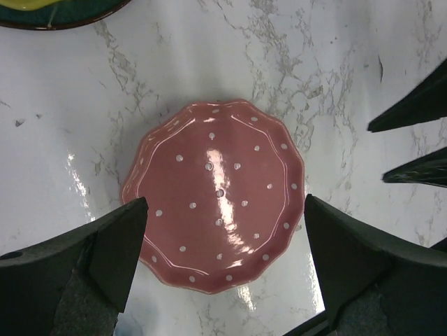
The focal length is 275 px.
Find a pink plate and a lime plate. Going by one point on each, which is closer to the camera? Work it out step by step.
Pink plate: pixel (217, 232), depth ~ 29.1 cm
Lime plate: pixel (63, 14), depth ~ 19.9 cm
Comparison: 19.9 < 29.1
Closer to the camera: lime plate
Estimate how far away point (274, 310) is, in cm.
35.1
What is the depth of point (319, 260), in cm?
12.4
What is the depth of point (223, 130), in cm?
27.8
